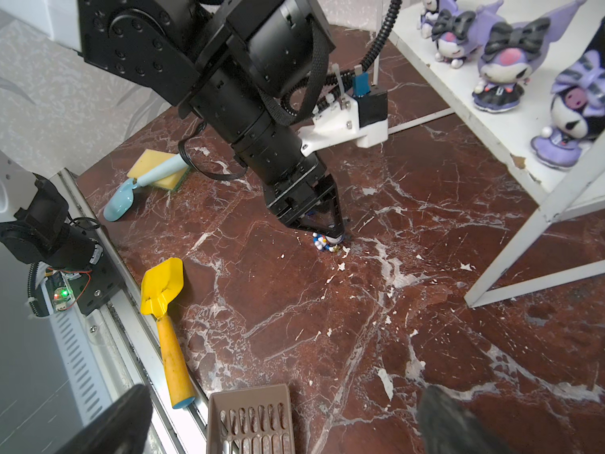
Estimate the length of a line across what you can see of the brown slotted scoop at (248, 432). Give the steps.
Physical size ≈ 8.6 cm
Edge pixels: (207, 432), (292, 432)
Apparent size = 292 - 207 = 85 px
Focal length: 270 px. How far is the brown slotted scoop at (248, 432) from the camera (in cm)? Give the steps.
Distance from the camera = focal length * physical size / apparent size = 270 * 8.6 / 85 = 27.3 cm
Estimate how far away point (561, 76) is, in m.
0.147
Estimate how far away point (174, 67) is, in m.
0.192
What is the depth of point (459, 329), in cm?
28.8
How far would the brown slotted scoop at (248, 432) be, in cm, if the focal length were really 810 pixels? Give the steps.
Distance from the camera = focal length * physical size / apparent size = 810 * 8.6 / 85 = 82.0 cm
